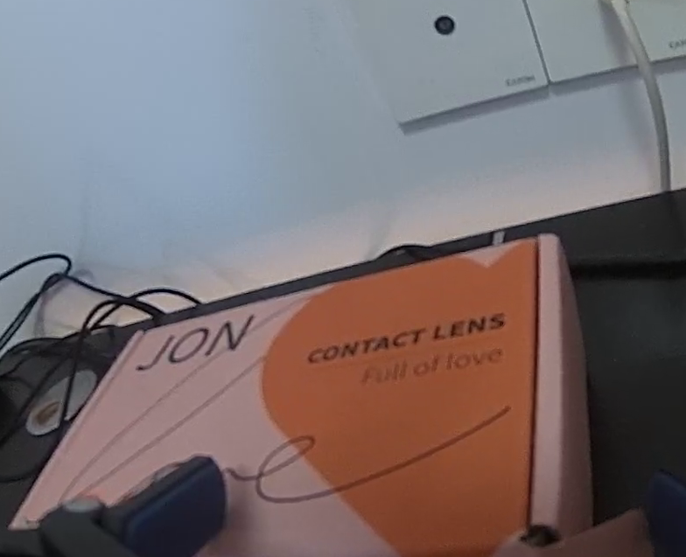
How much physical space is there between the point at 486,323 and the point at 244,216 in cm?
26.3

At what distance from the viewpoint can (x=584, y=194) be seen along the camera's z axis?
0.334 m

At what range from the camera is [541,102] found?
0.317 metres

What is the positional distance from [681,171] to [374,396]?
243 millimetres

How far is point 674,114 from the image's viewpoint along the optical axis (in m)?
0.297

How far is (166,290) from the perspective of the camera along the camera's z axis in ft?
1.413

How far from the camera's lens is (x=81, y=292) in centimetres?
48.1

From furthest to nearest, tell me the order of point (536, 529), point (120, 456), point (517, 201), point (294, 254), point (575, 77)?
point (294, 254) > point (517, 201) > point (575, 77) > point (120, 456) > point (536, 529)

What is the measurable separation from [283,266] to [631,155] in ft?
0.729

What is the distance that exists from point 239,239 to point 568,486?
0.323m

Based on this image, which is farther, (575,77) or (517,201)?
(517,201)

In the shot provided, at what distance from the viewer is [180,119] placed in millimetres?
383

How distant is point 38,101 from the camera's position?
0.405 metres

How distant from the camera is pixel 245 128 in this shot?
0.374m

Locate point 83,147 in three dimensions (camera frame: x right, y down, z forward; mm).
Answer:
(-179, -90, 413)

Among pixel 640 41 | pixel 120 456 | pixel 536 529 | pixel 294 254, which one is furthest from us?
pixel 294 254

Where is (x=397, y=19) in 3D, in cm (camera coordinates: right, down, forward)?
(2.5, -13.3, 31.5)

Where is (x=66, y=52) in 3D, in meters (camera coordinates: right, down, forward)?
(-0.184, -0.147, 0.380)

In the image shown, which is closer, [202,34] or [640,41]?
[640,41]

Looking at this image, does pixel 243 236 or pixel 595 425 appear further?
pixel 243 236

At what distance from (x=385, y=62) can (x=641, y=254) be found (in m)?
0.165

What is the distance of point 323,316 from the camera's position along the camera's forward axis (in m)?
0.206

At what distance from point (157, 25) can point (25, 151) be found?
15.2 cm
